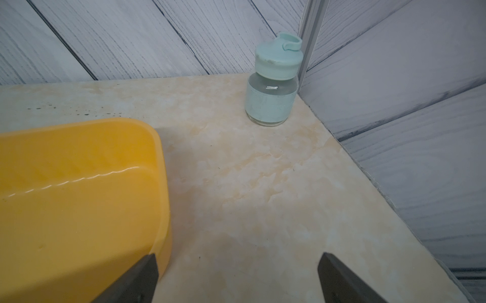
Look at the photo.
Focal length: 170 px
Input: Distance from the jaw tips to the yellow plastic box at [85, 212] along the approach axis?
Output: 0.069 m
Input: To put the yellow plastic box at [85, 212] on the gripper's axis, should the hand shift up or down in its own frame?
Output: down
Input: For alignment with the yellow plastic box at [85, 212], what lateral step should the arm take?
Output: left 0.160 m
